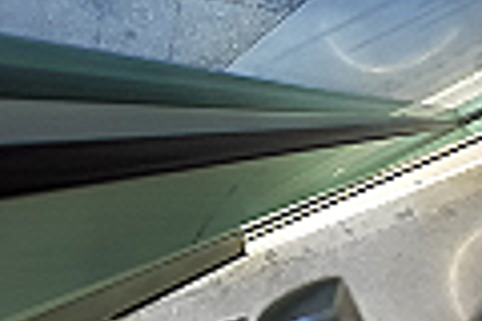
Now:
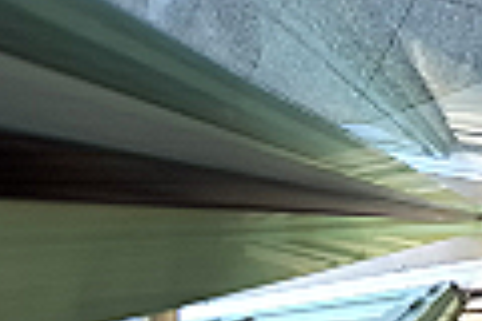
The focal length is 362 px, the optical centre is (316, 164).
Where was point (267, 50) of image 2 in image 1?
out of view
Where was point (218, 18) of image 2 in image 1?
out of view
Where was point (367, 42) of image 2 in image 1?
out of view
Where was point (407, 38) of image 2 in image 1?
out of view
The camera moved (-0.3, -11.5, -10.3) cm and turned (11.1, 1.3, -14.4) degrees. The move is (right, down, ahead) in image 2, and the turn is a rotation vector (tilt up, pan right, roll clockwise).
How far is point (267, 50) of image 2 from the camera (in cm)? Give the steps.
In image 1: out of view, so can't triangulate
Estimated depth: about 138.8 cm
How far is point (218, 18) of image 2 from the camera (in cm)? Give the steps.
In image 1: out of view, so can't triangulate
Estimated depth: about 143.5 cm
